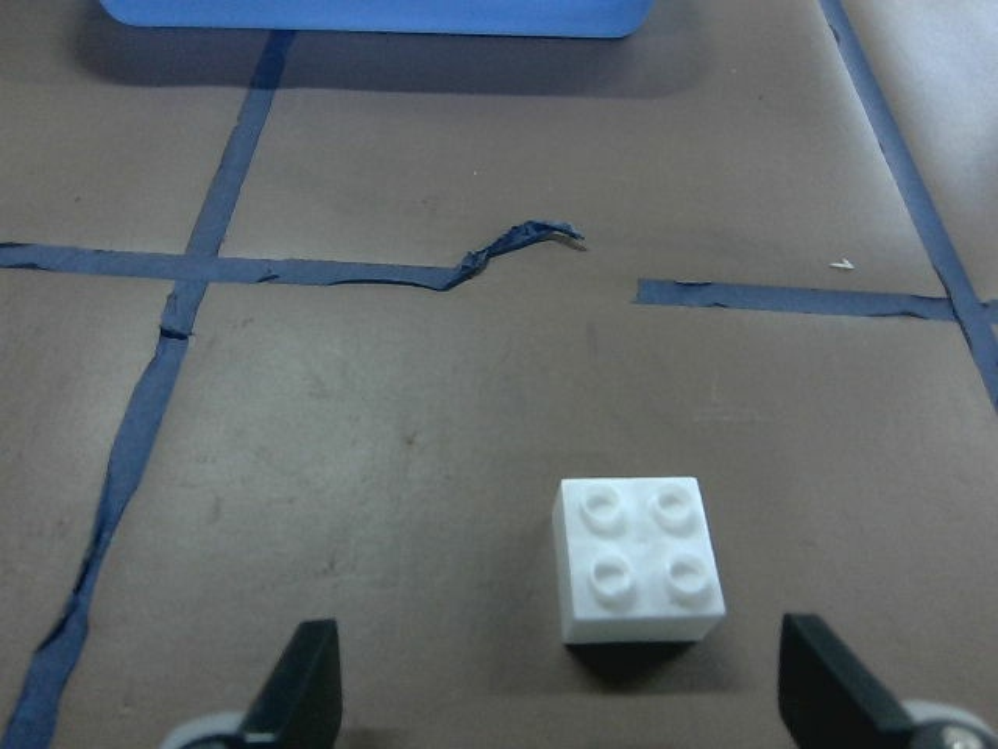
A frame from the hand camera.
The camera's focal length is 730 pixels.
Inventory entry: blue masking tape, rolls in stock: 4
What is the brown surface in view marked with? Strips of blue tape
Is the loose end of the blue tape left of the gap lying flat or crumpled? Crumpled and twisted
Would a move to the left bring the gripper in line with the block at (640, 559)? Answer yes or no. No
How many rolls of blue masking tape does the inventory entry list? The entry lists 4 rolls of blue masking tape.
What's the vertical misalignment between the gripper heading and the block at (640, 559), seen in the wrist cam? Report lengths in m. Reply in plain English. A correction of 0.019 m up.
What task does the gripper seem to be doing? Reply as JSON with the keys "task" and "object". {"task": "approaching to pick up", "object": "white toy brick"}
